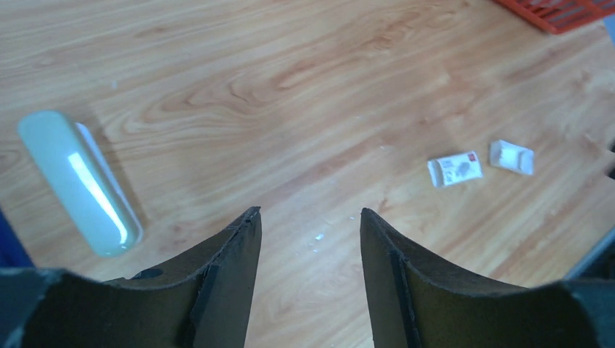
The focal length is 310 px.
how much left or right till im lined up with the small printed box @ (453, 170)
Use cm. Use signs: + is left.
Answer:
-15.2
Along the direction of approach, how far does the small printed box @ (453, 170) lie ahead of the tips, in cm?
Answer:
13.7
